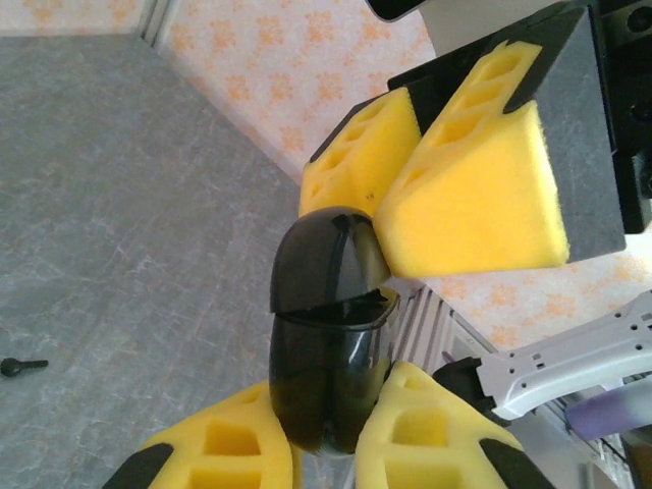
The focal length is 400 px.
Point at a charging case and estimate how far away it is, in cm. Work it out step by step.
Position in the image: (328, 386)
Endpoints: (332, 450), (336, 208)
Span in pixels = √((336 − 332)² + (450 − 208)²) = 242 px
Physical span ≈ 4.4 cm
Distance from the camera = focal length × physical span / span in pixels = 400 × 4.4 / 242 = 7.3 cm
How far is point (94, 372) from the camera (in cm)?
36.5
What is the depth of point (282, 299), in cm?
7.2
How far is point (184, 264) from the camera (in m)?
0.49
